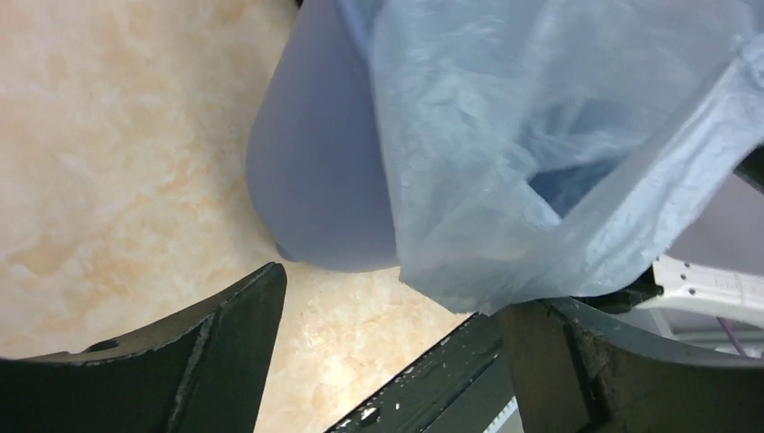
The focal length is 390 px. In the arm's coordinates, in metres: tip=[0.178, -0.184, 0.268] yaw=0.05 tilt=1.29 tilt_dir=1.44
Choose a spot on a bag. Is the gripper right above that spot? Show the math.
Bag: at (568, 108)
Going straight down, the gripper lands at: (241, 324)
Error right in the image ~ 0.057 m
Error up in the image ~ 0.064 m
Image right, in the arm's axes = (cos(yaw), sin(yaw)) = (cos(0.05), sin(0.05)) = (0.999, 0.050)
Image up, in the arm's axes = (-sin(yaw), cos(yaw)) = (-0.050, 0.999)
Move = error right * image right + error up * image up = 0.057 * (0.999, 0.050) + 0.064 * (-0.050, 0.999) = (0.054, 0.067) m
Target = tip + move = (0.178, -0.184) + (0.054, 0.067) = (0.232, -0.117) m
Length of the move = sqrt(0.054**2 + 0.067**2) = 0.086 m
Lined up (within 0.02 m)? 0.086 >= 0.02, so no
